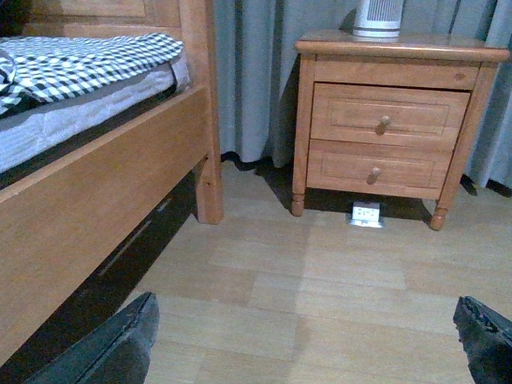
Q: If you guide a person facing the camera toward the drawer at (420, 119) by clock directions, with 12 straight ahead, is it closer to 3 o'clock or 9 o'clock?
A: 9 o'clock
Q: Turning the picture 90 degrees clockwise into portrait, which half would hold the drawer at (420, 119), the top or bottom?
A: bottom
